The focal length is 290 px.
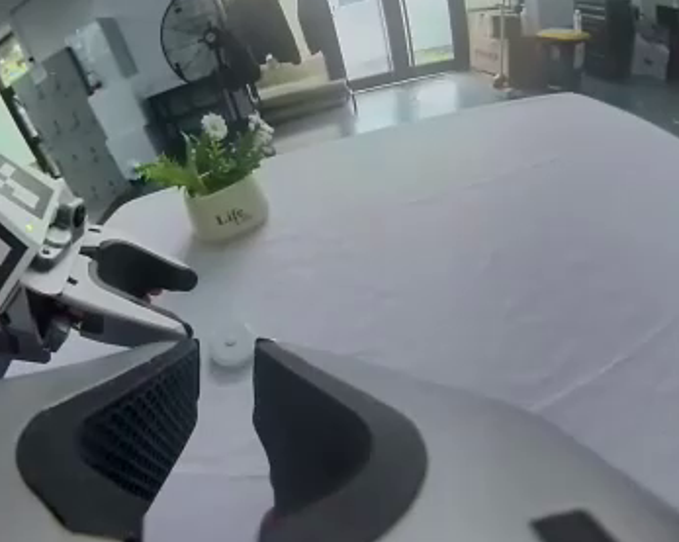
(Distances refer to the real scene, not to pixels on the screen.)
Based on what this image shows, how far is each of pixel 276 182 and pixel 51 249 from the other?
0.413m

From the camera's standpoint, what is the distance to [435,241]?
0.373m

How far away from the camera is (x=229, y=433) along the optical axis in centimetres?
23.8

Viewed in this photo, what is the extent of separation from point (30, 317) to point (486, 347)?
354 millimetres

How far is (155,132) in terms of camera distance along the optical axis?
7.987ft

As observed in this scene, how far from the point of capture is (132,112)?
2.105m

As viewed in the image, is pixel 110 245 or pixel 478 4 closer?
pixel 110 245

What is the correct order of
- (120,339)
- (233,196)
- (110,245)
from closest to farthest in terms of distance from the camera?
1. (120,339)
2. (110,245)
3. (233,196)

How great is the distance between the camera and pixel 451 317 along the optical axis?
1.000ft

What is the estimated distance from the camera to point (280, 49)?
2279 millimetres

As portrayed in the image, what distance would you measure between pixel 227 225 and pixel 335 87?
333.7 cm

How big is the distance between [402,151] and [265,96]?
10.146 feet

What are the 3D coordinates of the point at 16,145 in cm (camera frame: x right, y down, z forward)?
(-451.3, -157.0, 225.0)

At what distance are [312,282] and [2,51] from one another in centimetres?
490.6

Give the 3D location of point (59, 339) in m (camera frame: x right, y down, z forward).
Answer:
(-0.181, 0.061, 0.145)

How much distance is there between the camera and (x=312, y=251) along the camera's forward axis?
383mm

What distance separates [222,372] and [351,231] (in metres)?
0.233

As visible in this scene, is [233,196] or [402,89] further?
[402,89]

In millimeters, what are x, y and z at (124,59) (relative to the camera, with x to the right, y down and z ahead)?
(-2079, -2125, 1915)

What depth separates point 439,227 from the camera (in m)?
0.389

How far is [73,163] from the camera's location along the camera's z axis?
2.265 meters

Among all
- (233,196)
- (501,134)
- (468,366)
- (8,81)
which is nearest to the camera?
(468,366)

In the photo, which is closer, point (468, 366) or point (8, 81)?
point (468, 366)
